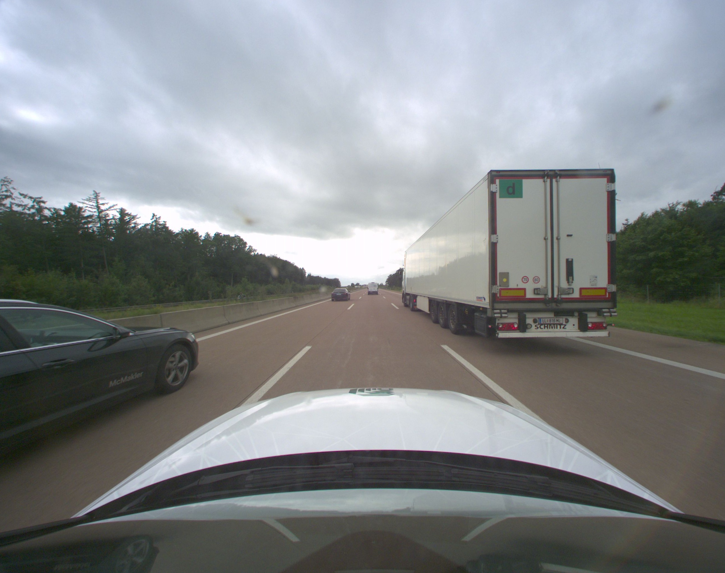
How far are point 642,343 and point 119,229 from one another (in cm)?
10103

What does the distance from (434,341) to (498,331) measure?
233 centimetres

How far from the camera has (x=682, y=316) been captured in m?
15.5

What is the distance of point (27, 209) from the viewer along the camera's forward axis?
63002 mm

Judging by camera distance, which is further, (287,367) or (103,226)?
(103,226)

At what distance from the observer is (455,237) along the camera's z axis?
799 centimetres

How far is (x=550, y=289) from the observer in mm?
4678

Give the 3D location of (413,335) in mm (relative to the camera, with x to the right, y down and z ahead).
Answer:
(1442, 1558, 8567)

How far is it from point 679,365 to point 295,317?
42.7ft

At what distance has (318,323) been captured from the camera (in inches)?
450

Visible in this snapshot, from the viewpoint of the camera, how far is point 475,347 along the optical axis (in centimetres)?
671

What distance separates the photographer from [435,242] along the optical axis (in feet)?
34.1

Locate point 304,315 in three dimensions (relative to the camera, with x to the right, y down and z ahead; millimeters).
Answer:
(-3548, 1688, 15220)

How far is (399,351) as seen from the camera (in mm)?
6340

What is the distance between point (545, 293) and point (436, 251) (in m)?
5.67

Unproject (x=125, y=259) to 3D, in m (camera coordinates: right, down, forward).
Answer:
(-66.13, -6.81, 74.06)

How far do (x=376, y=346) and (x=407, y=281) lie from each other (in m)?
12.3

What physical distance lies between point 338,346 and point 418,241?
334 inches

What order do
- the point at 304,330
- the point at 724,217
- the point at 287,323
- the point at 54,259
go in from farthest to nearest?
the point at 54,259 > the point at 724,217 > the point at 287,323 > the point at 304,330

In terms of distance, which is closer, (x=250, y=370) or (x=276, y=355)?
(x=250, y=370)

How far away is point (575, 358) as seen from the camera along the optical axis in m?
5.46

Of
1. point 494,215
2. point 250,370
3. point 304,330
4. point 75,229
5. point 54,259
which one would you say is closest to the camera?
point 250,370

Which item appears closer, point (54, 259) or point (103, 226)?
point (54, 259)
